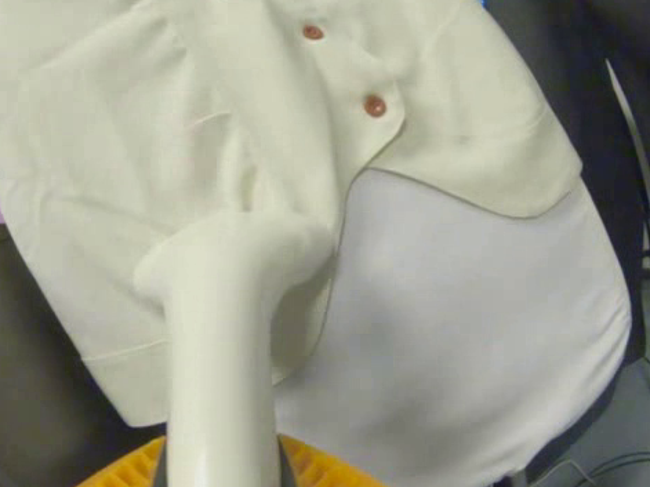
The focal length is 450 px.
deeper object, the pale yellow buttoned shirt located at 162,83 vs the cream plastic garment steamer located at 222,385: pale yellow buttoned shirt
depth at the surface at 58,112 (mm): 251
the surface at 119,253 distance from lens (mm): 256
depth at the surface at 291,6 (mm): 285
the surface at 573,91 distance to camera (mm): 700
